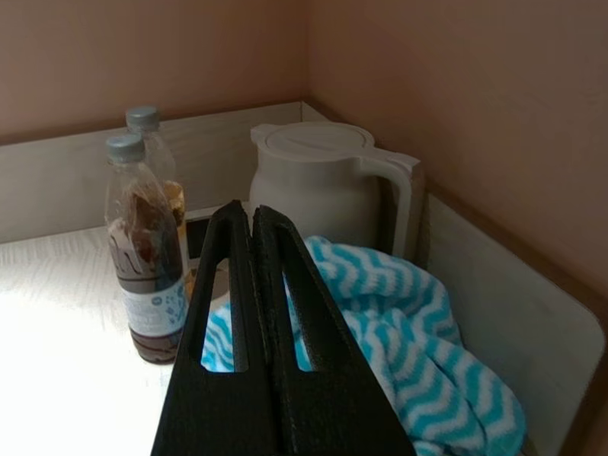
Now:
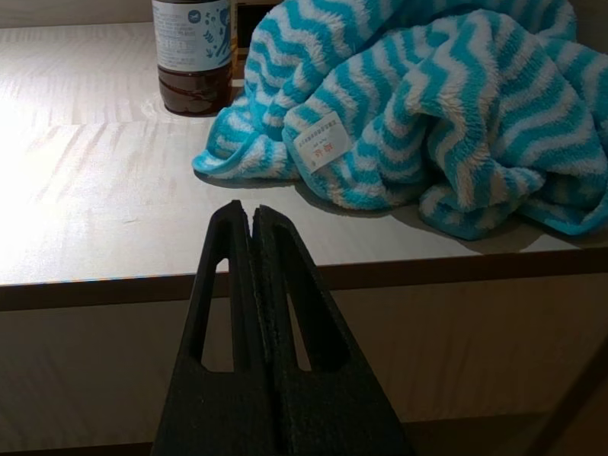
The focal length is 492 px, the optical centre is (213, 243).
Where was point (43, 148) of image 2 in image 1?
[42, 424]
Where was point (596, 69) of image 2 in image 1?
[462, 367]
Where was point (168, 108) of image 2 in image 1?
[141, 356]
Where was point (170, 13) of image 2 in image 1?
[136, 299]
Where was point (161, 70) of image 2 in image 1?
[133, 332]
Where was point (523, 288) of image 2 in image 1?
out of view
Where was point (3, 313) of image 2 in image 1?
out of view
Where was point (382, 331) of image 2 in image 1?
out of view
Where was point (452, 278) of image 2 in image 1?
out of view
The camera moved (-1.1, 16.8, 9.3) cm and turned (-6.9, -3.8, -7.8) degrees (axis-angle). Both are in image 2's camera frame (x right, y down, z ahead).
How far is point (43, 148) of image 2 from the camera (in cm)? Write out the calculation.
Match in image 1: (42, 424)
Lens distortion: small
With the camera's turn undone = (42, 424) rotated by (6.9, 3.8, 7.8) degrees = (65, 335)
Shift in y = 335 - 148 = 187 px
Pixels from centre = 335 - 243 = 92 px
Depth = (focal length * move down - pixels from centre * move ahead) / shift = (492 * 16.8 - 92 * 9.3) / 187 = (8265.6 - 855.6) / 187 = 7410 / 187 = 39.6 cm
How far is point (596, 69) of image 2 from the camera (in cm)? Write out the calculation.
Match in image 1: (462, 367)
Lens distortion: too large to triangulate
Depth by eye ≈ 26.1 cm
